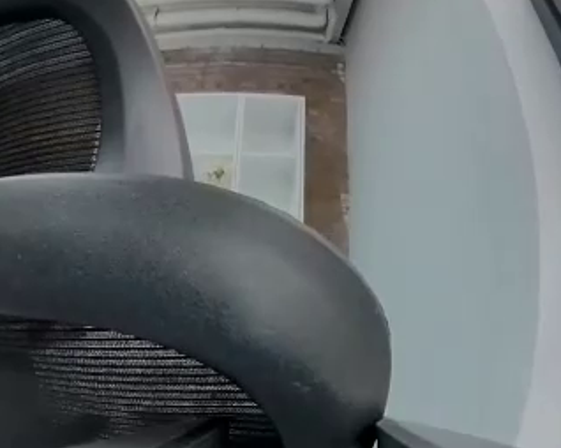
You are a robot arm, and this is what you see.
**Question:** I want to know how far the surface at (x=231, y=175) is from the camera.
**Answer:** 1.195 m.

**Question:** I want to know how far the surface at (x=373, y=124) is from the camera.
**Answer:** 1.219 m.

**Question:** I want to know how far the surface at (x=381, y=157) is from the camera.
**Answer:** 1.104 m.

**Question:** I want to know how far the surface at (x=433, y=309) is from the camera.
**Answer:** 0.645 m.

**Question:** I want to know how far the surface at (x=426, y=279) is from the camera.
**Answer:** 0.703 m.

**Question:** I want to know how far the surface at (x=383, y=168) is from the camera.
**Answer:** 1.080 m.

